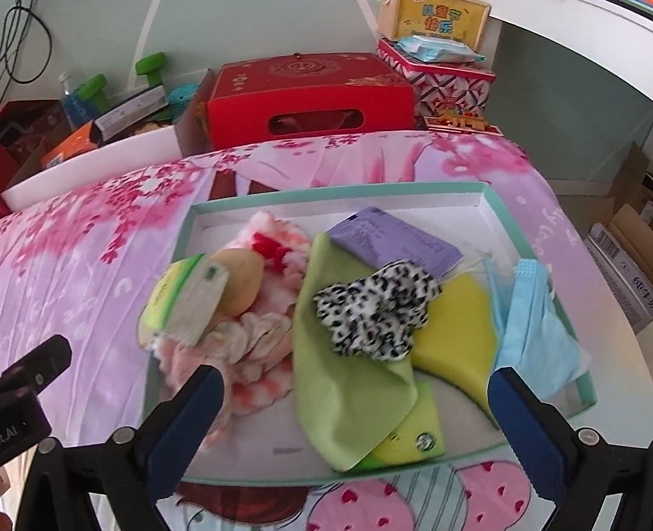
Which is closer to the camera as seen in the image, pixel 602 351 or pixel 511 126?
pixel 602 351

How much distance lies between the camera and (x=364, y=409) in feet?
0.523

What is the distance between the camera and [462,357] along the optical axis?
0.172 m

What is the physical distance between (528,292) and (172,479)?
18.6cm

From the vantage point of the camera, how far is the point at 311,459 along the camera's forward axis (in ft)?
0.549

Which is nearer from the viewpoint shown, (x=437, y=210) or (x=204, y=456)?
(x=204, y=456)

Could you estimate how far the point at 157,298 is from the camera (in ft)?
0.560

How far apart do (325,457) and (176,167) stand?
1.234ft

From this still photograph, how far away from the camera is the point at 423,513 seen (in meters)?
0.140

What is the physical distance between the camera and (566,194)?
1.063 m

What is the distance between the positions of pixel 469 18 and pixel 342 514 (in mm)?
778

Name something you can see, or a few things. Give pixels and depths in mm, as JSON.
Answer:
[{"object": "patterned tin", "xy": [435, 74], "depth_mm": 482}, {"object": "leopard-print scrunchie", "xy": [378, 313], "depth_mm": 162}, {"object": "yellow sponge", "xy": [456, 339], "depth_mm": 179}, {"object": "shallow teal-rimmed box", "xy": [502, 215], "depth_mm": 263}, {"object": "green tissue pack", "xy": [181, 298], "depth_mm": 149}, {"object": "green cloth", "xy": [341, 375], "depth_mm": 173}]

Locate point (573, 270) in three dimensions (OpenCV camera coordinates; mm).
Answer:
(248, 4, 252)

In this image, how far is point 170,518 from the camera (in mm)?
138

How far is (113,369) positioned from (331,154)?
1.052ft

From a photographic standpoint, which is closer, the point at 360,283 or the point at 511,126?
the point at 360,283

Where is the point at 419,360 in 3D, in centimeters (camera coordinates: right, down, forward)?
(5.7, 5.8, 18.5)

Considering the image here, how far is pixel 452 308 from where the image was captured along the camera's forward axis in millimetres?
192
